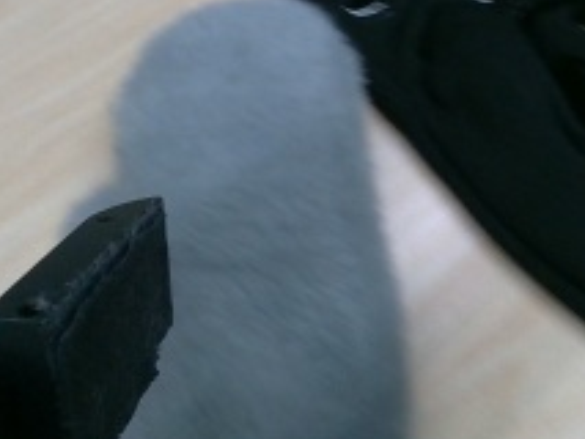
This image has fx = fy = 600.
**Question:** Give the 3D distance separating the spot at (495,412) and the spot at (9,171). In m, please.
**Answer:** ~0.174 m

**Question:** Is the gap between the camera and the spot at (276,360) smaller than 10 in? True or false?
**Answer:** true

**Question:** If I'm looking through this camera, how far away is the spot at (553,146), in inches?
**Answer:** ~6.9 in

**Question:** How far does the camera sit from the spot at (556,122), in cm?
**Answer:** ~18.0 cm

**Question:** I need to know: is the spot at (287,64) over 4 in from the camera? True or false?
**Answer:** true

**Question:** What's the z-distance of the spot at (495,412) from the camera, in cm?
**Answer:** ~16.0 cm

